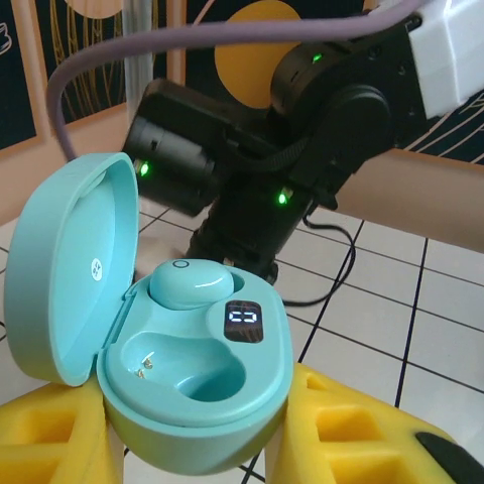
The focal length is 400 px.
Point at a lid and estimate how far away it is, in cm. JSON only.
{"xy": [70, 266], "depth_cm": 8.7}
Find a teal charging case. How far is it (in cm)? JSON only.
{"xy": [187, 348], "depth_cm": 8.5}
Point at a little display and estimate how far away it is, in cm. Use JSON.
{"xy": [242, 320], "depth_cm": 8.9}
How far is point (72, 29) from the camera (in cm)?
66.9
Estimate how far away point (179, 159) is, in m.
0.226
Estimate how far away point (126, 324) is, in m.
0.089
